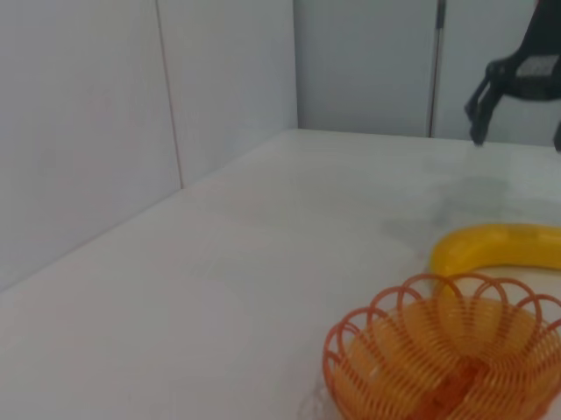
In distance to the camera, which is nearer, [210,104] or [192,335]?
[192,335]

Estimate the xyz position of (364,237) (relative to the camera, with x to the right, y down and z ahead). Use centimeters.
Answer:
(9.3, 2.6, 55.6)

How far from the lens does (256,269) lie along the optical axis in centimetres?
51.1

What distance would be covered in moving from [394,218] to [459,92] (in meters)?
0.371

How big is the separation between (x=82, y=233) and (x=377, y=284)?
1.058ft

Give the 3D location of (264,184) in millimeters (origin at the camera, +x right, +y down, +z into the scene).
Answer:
(-14, -39, 726)

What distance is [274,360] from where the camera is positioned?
0.387 m

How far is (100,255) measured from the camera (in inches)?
22.04

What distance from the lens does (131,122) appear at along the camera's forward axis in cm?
62.6

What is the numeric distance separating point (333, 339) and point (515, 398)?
0.428ft

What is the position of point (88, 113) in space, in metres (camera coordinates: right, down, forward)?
(-0.198, -0.105, 0.570)

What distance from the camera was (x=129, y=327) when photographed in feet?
1.434

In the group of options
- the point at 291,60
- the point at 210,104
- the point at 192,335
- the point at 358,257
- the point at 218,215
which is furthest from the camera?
the point at 291,60

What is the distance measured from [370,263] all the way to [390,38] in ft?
1.676

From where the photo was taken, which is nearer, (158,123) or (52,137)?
(52,137)

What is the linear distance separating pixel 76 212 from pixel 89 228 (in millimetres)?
28

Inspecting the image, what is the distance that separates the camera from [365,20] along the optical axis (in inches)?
34.93

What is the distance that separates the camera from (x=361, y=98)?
0.937 m

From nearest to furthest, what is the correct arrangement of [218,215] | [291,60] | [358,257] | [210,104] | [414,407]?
[414,407] < [358,257] < [218,215] < [210,104] < [291,60]

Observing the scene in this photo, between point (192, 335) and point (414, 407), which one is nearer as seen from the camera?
point (414, 407)

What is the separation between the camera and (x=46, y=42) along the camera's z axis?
516 millimetres

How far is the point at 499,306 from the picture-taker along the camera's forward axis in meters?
0.366

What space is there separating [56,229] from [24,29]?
0.641 ft
